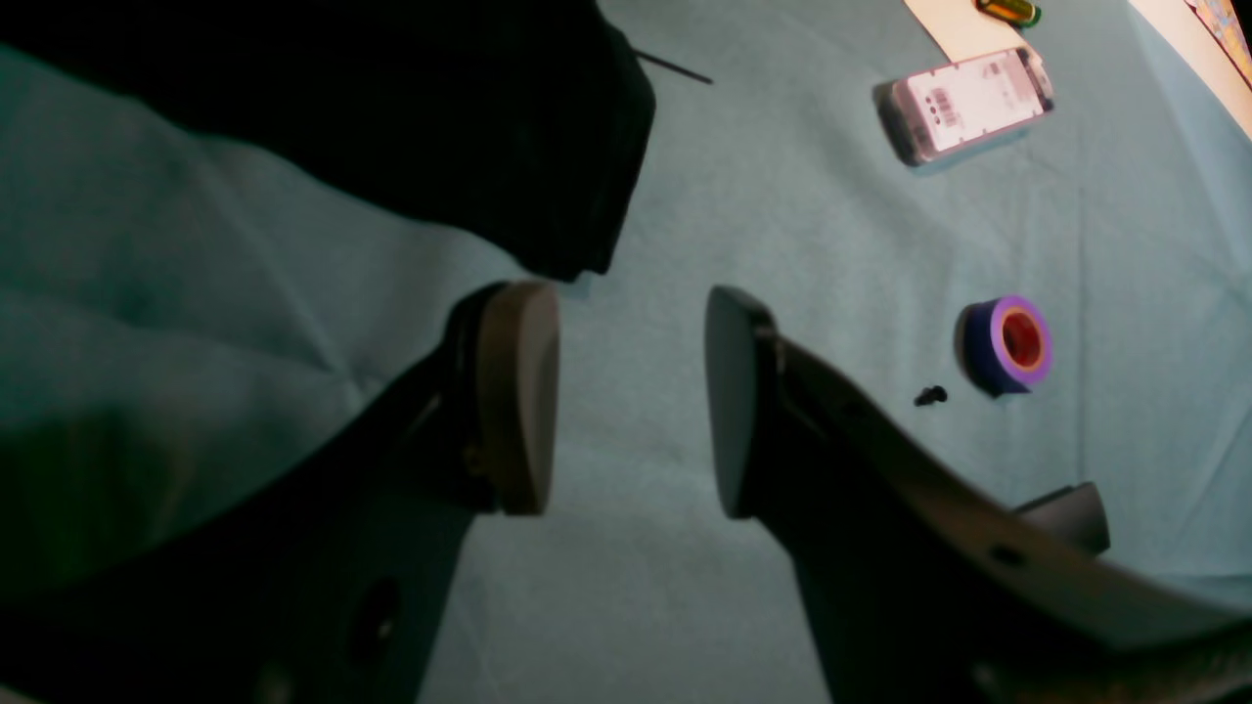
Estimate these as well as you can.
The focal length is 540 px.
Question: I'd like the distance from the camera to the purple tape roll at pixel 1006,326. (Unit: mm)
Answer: The depth is 305 mm.

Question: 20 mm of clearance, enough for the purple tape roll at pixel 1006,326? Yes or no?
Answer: No

